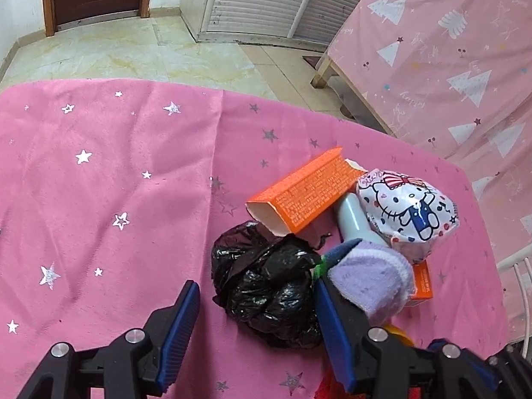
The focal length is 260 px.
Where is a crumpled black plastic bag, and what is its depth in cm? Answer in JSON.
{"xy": [269, 283], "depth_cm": 11.0}
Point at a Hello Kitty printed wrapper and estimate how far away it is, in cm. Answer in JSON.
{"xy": [408, 211], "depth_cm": 13.6}
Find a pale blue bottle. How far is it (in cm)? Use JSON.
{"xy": [355, 224], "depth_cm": 15.3}
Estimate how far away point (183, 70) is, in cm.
132.2
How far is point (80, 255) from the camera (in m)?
0.12
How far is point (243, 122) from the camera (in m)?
0.19
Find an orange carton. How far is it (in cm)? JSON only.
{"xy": [305, 197], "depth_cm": 15.1}
